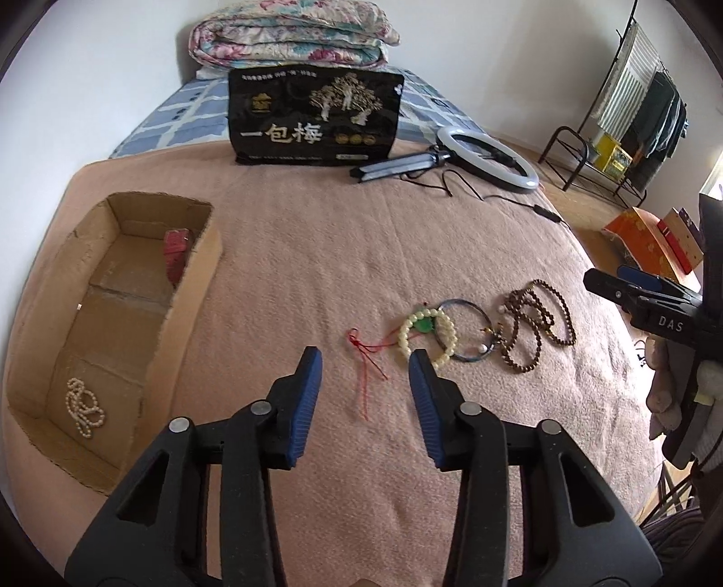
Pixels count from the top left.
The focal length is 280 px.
Q1. I'd like the distance from the camera to point <451, 321>.
[a] 125.2 cm [b] 74.6 cm [c] 26.6 cm [d] 44.5 cm
A1. [c] 26.6 cm

Q2. How far off is the green stone @ <424, 323> from whoever took this picture?
[a] 15.7 cm [b] 26.5 cm [c] 9.3 cm
A2. [b] 26.5 cm

Q3. Can you tell how far the metal rack @ <578, 167> is from the camera?
[a] 181.5 cm [b] 88.2 cm [c] 126.5 cm [d] 61.5 cm
A3. [c] 126.5 cm

Q4. If you measured from the camera, would the cardboard box @ <190, 288> or the black printed bag @ <313, 115> be closer?
[a] the black printed bag [b] the cardboard box
A4. [b] the cardboard box

Q5. closest to cam between the red watch @ <173, 252> and point <286, 272>?
[a] the red watch @ <173, 252> [b] point <286, 272>
A5. [a] the red watch @ <173, 252>

Q6. Please compare point <307, 292> and point <388, 202> and say which is nearer to the camera.
[a] point <388, 202> [b] point <307, 292>
A6. [b] point <307, 292>

